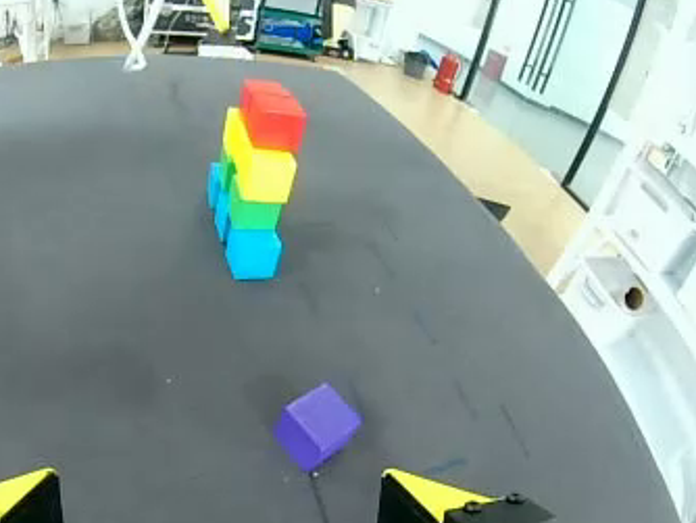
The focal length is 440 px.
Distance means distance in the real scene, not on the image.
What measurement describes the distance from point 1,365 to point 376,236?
1.045ft

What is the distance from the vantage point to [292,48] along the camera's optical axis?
12.310ft

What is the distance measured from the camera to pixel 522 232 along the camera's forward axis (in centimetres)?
239.6

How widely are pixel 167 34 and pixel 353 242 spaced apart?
3.652 m

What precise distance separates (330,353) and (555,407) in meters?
0.193

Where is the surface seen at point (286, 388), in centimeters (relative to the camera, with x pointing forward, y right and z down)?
(24.9, -3.5, 7.4)

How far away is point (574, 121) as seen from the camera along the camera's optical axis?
3348mm

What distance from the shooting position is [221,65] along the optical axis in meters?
0.706

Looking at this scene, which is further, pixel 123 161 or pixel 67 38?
pixel 67 38

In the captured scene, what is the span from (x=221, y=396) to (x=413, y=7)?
507.7 cm

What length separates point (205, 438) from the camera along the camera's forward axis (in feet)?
0.679

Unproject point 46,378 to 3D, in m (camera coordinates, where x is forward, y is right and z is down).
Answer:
(0.197, -0.165, 0.063)

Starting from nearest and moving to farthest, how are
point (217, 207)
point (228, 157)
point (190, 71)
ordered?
point (228, 157)
point (217, 207)
point (190, 71)

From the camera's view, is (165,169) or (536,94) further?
(536,94)

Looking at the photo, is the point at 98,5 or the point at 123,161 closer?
the point at 123,161

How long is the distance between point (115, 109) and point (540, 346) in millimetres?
537

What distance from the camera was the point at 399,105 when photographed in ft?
11.297

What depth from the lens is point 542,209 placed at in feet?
9.184

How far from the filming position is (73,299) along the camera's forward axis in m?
0.245

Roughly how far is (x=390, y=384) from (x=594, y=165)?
12.013 feet

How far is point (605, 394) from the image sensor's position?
34.8 centimetres

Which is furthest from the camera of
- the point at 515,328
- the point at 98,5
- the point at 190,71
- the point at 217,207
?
the point at 98,5

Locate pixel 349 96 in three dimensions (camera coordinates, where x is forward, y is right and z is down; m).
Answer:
(0.726, 0.013, -0.283)
